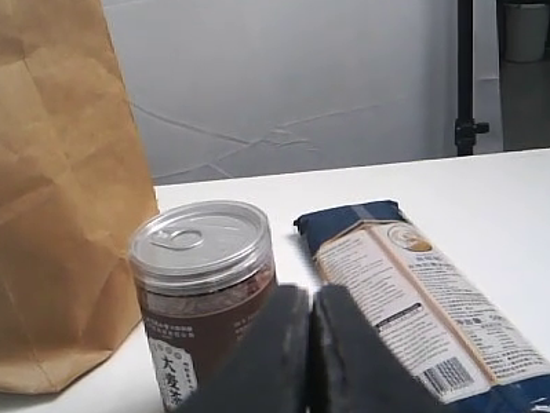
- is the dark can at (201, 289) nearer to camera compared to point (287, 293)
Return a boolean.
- False
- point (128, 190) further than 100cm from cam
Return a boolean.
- False
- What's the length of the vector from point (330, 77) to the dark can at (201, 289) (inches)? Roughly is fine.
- It's about 28in.
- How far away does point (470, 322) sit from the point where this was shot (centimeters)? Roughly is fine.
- 44cm or so.
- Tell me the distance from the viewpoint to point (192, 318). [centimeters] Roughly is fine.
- About 35cm from the camera.
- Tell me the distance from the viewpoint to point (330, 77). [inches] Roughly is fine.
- Approximately 39in.
